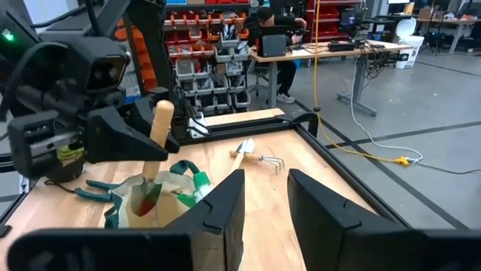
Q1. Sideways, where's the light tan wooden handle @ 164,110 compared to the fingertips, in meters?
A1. Roughly 0.084 m left.

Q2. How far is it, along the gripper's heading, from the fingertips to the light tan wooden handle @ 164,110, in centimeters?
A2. It's 12.8 cm.

